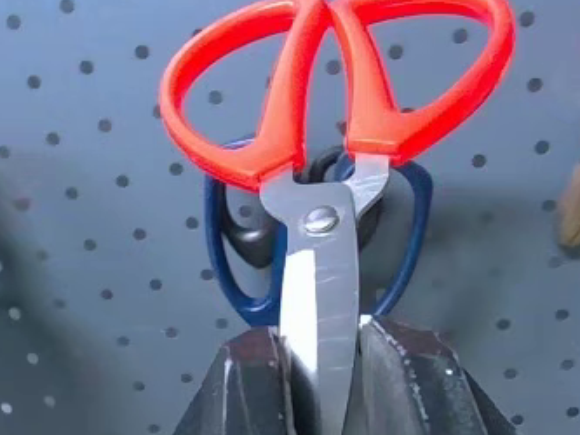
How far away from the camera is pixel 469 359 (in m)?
0.301

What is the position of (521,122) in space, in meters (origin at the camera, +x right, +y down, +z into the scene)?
(0.088, -0.036, 0.272)

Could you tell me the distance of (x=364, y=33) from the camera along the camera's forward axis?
0.141 m

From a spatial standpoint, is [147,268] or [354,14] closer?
[354,14]

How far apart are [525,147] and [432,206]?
0.136 feet

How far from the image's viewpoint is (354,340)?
0.099m

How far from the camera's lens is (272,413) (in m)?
0.073

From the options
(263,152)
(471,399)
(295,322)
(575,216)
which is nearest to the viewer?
(471,399)

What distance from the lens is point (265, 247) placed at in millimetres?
278

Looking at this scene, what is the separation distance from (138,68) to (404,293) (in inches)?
5.63

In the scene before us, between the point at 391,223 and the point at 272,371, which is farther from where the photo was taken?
the point at 391,223

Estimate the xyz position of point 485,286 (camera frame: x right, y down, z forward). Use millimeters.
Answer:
(81, 29, 290)

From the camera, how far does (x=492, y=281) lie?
290 millimetres

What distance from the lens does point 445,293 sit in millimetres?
293

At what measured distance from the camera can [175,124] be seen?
146mm

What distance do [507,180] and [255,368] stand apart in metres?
0.219

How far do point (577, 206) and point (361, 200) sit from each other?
0.175 meters

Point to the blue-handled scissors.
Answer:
[397,240]
